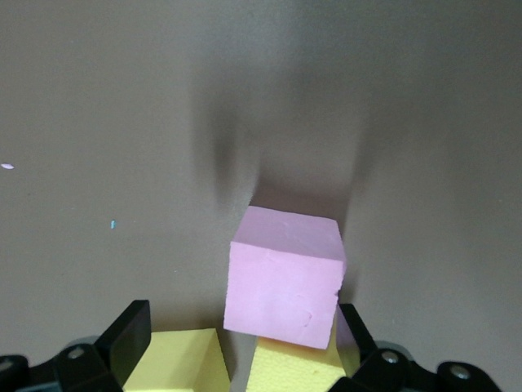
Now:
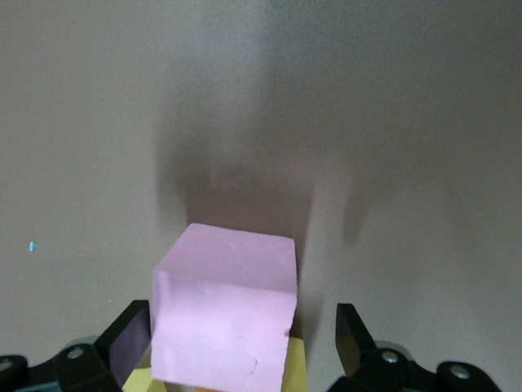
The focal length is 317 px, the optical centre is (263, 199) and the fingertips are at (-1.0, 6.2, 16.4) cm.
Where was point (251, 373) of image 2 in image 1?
[305, 326]
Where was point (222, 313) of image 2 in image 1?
[284, 277]
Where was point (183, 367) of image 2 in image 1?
[250, 320]
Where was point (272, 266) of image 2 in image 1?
[322, 240]
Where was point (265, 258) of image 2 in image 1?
[315, 234]
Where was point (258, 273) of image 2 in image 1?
[313, 245]
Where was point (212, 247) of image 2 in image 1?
[271, 225]
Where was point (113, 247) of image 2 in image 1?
[180, 225]
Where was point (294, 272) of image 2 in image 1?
[341, 245]
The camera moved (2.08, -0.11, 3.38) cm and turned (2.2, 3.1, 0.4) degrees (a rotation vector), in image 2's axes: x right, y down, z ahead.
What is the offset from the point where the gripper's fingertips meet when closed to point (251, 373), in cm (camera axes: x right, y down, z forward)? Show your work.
In image 1: (305, 326)
Lens distortion: small
With the camera's turn undone = (305, 326) rotated by (-2.2, -3.1, -0.4) degrees = (289, 339)
Disparity in x = 289 - 251 = 38 px
Pixels from centre = 289 - 263 = 26 px
Depth = (focal length * move right - pixels from centre * move ahead) / disparity = (317 * 2.08 - 26 * 3.38) / 38 = (659.36 - 87.88) / 38 = 571.48 / 38 = 15.0 cm
Right of the camera = (x - centre x) * depth / focal length = (251 - 263) * 15.0 / 317 = -0.6 cm
Down from the camera = (y - centre y) * depth / focal length = (373 - 199) * 15.0 / 317 = 8.2 cm
From the fingertips = (right, down, depth) - fingertips = (-0.6, 8.2, 15.0) - (-1.0, 6.2, 16.4) = (0.4, 2.0, -1.4) cm
Would the fingertips close on that exact spot? no
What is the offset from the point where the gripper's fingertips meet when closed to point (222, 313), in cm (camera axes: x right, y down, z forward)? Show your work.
In image 1: (284, 277)
Lens distortion: small
With the camera's turn undone = (284, 277) rotated by (-2.2, -3.1, -0.4) degrees = (268, 290)
Disparity in x = 268 - 222 = 46 px
Pixels from centre = 268 - 263 = 5 px
Depth = (focal length * move right - pixels from centre * move ahead) / disparity = (317 * 2.08 - 5 * 3.38) / 46 = (659.36 - 16.9) / 46 = 642.46 / 46 = 14.0 cm
Right of the camera = (x - centre x) * depth / focal length = (222 - 263) * 14.0 / 317 = -1.8 cm
Down from the camera = (y - centre y) * depth / focal length = (313 - 199) * 14.0 / 317 = 5.0 cm
From the fingertips = (right, down, depth) - fingertips = (-1.8, 5.0, 14.0) - (-1.0, 6.2, 16.4) = (-0.8, -1.2, -2.4) cm
Would the fingertips close on that exact spot? maybe
